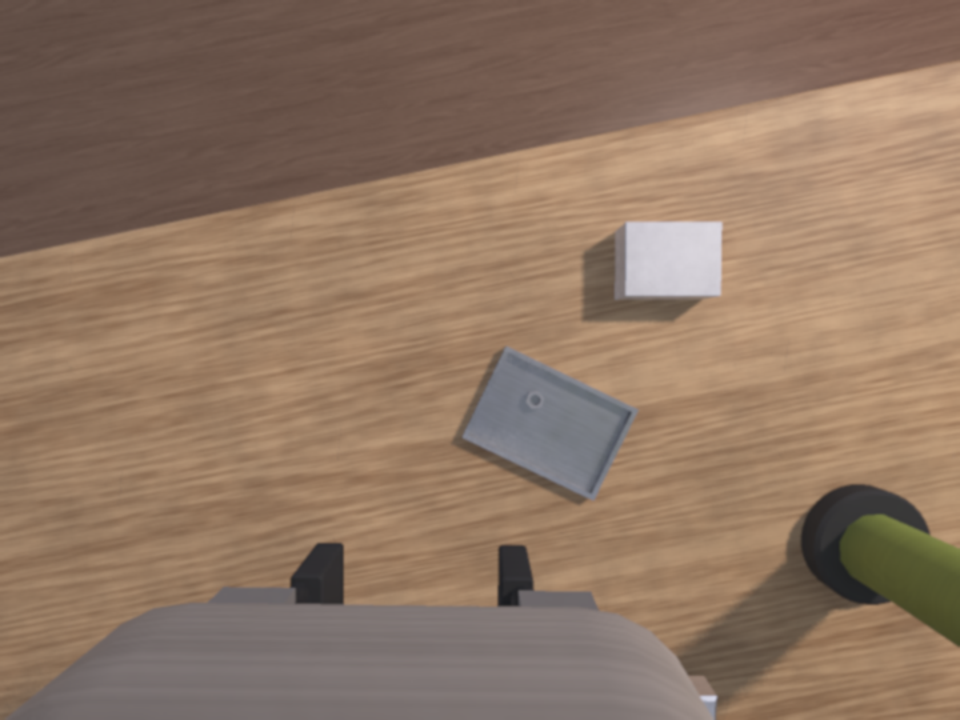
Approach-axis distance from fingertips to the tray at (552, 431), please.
275 millimetres
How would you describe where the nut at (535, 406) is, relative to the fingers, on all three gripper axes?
right 59 millimetres; up 8 millimetres; forward 269 millimetres
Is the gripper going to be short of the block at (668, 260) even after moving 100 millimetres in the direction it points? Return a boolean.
true
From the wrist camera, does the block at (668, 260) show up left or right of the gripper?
right
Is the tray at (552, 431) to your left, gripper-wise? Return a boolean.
false
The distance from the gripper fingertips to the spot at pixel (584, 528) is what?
307 millimetres
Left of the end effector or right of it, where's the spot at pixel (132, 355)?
left
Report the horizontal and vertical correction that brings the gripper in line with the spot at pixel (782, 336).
right 255 millimetres; up 62 millimetres
